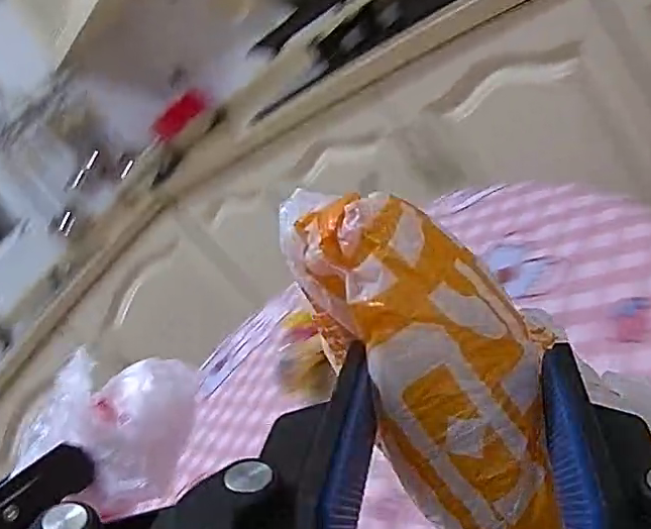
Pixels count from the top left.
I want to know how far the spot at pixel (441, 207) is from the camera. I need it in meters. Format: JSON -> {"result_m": 0.541}
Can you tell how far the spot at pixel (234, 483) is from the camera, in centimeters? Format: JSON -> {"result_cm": 8.4}
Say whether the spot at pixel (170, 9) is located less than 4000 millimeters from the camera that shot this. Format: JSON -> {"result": true}
